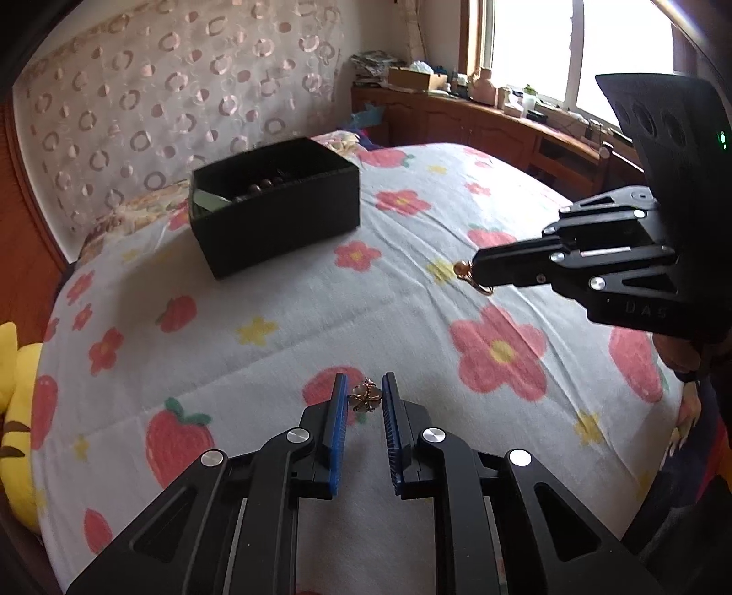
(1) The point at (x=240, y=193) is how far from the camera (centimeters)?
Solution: Around 25.6 cm.
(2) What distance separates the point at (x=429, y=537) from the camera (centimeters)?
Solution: Around 9.2 cm.
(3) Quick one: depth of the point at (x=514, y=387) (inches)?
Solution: Around 5.5 in.
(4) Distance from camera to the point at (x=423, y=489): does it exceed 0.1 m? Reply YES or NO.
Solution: NO.
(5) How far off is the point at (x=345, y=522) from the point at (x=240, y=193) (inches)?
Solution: Around 11.6 in.
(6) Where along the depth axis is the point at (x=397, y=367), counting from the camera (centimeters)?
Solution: Around 15.0 cm.
